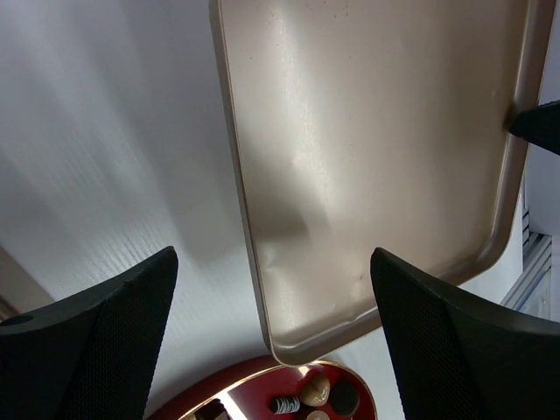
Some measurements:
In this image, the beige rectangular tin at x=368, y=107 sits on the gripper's right.
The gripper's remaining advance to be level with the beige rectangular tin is 2.6 in.
